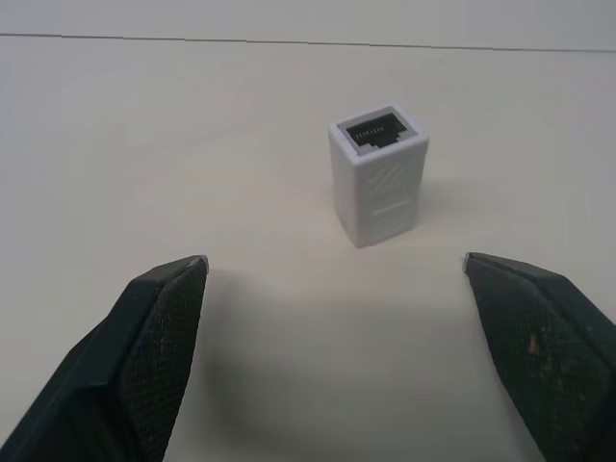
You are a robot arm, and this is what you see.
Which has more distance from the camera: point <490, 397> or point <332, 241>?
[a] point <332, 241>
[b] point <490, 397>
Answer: [a]
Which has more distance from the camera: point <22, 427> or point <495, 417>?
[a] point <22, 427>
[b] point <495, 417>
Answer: [b]
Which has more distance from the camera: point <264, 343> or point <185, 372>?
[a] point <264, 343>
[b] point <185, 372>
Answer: [a]
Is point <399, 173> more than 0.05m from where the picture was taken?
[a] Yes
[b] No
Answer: [a]
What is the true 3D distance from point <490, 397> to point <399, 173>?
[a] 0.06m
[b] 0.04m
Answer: [a]
